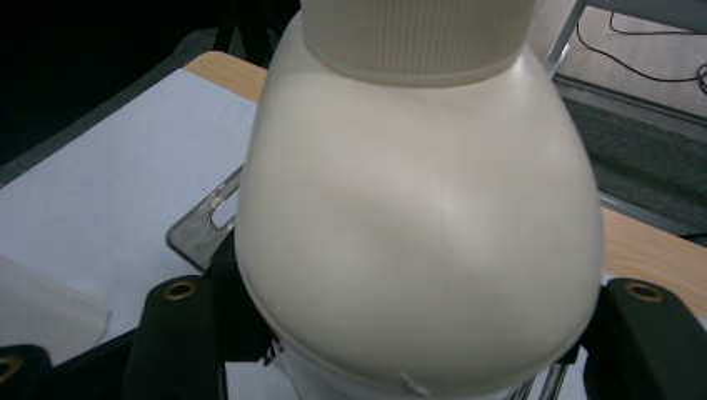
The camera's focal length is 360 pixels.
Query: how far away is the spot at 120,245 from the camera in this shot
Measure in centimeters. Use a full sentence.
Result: The spot at 120,245 lies at roughly 34.2 centimeters from the camera.
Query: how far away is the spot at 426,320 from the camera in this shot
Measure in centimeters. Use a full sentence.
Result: The spot at 426,320 lies at roughly 5.8 centimeters from the camera.
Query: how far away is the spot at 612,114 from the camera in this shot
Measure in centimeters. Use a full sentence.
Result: The spot at 612,114 lies at roughly 132.5 centimeters from the camera.
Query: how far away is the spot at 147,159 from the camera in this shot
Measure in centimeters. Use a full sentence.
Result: The spot at 147,159 lies at roughly 40.4 centimeters from the camera.
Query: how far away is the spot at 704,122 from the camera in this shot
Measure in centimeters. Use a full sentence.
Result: The spot at 704,122 lies at roughly 129.1 centimeters from the camera.
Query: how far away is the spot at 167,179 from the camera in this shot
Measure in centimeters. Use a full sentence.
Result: The spot at 167,179 lies at roughly 38.7 centimeters from the camera.
